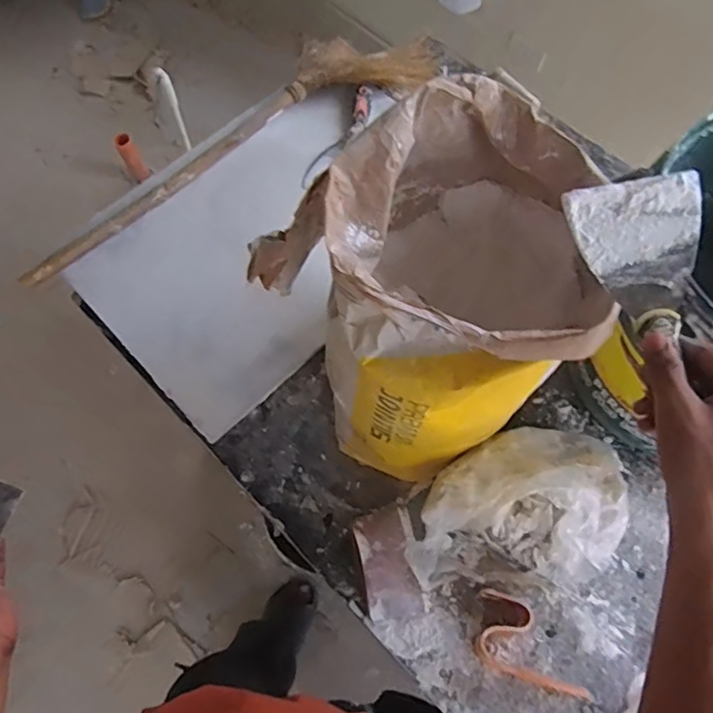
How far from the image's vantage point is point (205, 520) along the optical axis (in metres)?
1.521

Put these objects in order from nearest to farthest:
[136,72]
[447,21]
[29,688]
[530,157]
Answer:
[530,157] < [29,688] < [447,21] < [136,72]

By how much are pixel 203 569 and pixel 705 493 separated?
1319 millimetres

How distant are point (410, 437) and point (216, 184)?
0.536 metres

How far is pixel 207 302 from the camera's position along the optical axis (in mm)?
845

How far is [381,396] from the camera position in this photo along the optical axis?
597 mm

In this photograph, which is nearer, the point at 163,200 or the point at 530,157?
the point at 530,157

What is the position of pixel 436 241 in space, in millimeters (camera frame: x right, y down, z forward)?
(101, -145, 735)

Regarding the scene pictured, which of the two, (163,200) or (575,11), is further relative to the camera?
(575,11)

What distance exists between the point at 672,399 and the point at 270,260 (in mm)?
411

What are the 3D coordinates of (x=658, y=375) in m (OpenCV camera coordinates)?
(0.206, 0.013, 0.399)

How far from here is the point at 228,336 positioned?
0.823m

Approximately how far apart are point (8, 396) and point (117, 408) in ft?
1.036

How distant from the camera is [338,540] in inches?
28.35

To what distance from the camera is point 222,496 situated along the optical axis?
1.540 meters

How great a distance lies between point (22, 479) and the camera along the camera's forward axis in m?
1.716

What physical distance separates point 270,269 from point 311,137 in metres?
0.429

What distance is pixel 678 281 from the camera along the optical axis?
42.7 cm

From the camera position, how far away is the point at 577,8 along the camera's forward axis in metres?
1.684

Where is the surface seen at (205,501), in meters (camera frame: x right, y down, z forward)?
(-0.399, 0.382, 1.541)

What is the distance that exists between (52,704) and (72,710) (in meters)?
0.047

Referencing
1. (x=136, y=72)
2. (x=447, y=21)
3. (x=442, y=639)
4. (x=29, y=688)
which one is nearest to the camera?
(x=442, y=639)
